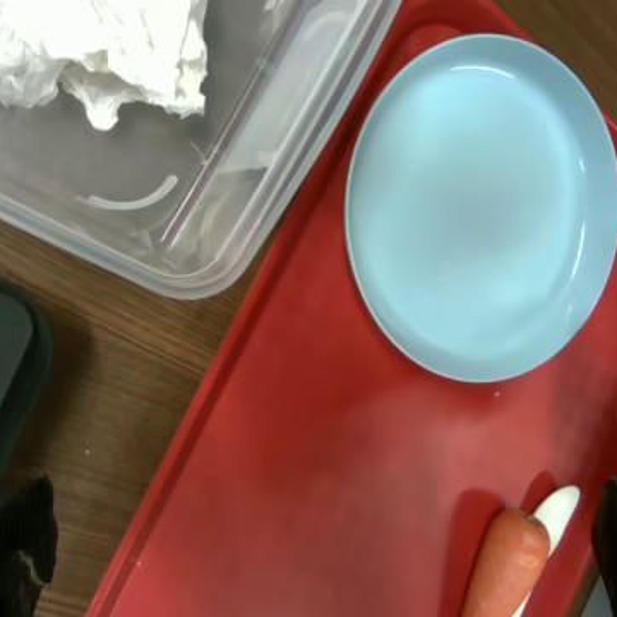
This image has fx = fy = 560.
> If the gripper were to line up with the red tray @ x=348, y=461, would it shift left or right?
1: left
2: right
2
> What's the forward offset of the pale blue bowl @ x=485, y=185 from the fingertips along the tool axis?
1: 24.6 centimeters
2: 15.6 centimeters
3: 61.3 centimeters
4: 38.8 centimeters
1
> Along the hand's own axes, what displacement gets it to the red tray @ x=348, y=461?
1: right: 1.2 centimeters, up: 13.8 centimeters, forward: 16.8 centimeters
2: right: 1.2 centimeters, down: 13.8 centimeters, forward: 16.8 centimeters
2
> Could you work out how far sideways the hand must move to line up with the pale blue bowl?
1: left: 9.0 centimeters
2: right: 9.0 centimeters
2
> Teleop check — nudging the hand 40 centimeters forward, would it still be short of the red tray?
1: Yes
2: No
2
